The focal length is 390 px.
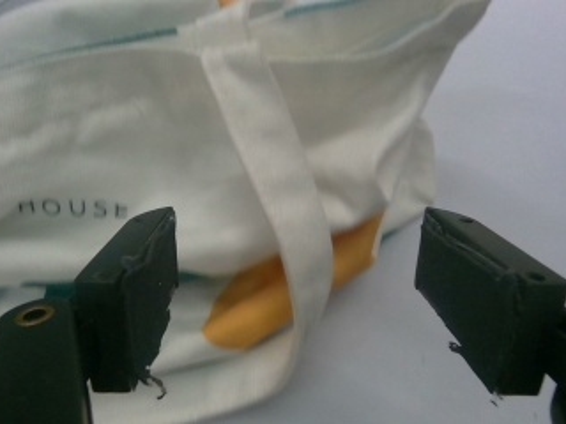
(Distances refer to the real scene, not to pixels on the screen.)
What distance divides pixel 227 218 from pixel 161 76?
0.204ft

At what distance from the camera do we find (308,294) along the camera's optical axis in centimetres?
13.1

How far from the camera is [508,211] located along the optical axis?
218mm

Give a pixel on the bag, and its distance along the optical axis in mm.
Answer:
(68, 133), 151 mm

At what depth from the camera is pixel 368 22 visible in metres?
0.154

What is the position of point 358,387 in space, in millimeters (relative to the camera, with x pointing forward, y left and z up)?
(169, -33, -77)

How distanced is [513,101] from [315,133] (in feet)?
0.587

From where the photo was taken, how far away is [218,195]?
0.550 ft

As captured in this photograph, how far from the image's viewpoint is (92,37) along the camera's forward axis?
8.47 inches

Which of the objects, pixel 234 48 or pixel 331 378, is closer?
pixel 234 48

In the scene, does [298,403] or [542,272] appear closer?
[542,272]

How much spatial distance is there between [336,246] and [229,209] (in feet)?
0.155

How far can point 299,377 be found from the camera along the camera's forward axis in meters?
0.171

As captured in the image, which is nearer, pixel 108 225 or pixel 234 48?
pixel 234 48

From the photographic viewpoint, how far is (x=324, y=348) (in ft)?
0.582

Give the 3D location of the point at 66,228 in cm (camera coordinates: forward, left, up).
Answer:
(17.0, 9.9, -0.8)

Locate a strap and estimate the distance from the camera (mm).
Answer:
[280,177], 129 mm

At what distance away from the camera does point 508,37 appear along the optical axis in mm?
298
